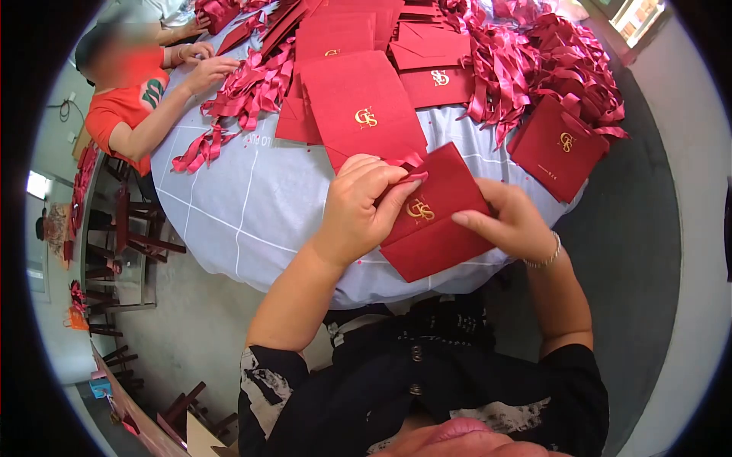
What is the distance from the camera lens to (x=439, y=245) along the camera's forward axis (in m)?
0.284

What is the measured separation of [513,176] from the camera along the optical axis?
0.347m

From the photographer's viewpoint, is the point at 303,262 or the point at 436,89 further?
the point at 436,89

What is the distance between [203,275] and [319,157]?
1352 mm

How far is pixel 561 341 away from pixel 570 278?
9.2 centimetres

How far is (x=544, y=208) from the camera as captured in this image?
0.336 metres

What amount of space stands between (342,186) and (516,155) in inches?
12.10

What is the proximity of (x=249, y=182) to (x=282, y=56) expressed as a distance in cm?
25.7

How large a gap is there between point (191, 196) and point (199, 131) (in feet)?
0.538

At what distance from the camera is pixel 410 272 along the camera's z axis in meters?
0.308

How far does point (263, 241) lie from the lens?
0.325 meters

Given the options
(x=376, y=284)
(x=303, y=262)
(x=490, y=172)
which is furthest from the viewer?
(x=490, y=172)

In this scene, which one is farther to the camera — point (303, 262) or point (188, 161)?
point (188, 161)

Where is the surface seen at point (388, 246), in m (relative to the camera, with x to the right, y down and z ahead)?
(0.004, 0.022, 0.291)

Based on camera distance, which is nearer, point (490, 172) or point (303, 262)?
point (303, 262)

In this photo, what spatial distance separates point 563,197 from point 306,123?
45.7 centimetres

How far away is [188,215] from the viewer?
33.7 cm

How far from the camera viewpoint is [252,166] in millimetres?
346

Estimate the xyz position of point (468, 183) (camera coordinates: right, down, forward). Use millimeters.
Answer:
(84, -46, 227)

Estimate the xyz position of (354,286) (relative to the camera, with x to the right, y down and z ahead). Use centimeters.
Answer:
(-4.4, 8.0, 31.5)

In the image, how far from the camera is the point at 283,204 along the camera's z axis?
33.7 centimetres

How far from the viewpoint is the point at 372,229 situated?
222 millimetres

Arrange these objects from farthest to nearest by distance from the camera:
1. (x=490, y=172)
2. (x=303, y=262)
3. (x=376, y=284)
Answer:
(x=490, y=172), (x=376, y=284), (x=303, y=262)
